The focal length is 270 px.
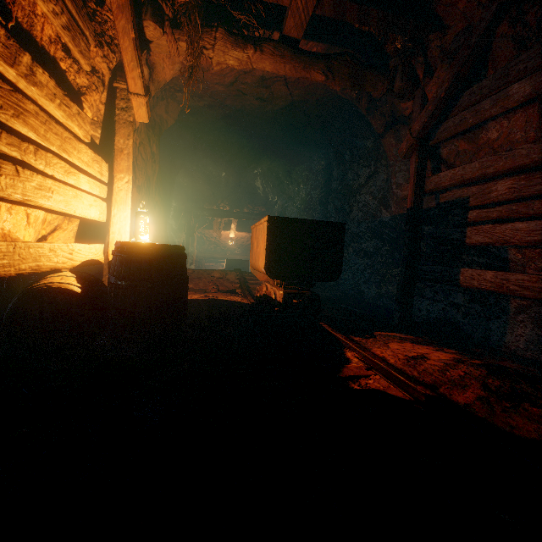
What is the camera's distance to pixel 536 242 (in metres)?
2.69

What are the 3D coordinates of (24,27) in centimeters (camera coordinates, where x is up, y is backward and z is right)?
(184, -205, -186)

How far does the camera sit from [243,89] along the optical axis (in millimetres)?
5855

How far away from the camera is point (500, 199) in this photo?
3045mm

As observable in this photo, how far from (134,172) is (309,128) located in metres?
4.72

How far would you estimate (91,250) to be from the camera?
303cm

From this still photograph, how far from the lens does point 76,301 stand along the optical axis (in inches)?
87.4

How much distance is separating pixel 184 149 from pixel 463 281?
906 cm

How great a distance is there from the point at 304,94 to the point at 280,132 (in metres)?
2.15

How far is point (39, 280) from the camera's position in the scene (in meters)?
2.32

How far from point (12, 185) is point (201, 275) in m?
5.37

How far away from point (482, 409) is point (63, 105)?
4015mm

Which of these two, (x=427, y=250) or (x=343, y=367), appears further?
(x=427, y=250)

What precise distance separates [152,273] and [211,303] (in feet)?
7.93

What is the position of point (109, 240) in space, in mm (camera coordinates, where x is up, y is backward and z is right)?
(388, -3404, -2027)

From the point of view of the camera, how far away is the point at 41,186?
84.4 inches

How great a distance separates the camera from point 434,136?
4023 mm

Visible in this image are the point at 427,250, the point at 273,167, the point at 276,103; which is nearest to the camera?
the point at 427,250

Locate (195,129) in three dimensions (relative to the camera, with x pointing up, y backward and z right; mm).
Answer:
(4478, -8555, -2393)

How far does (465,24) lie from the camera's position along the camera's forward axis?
133 inches

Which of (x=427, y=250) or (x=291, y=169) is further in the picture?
(x=291, y=169)

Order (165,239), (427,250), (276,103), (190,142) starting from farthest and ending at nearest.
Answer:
1. (190,142)
2. (165,239)
3. (276,103)
4. (427,250)

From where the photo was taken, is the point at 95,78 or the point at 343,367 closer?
the point at 343,367
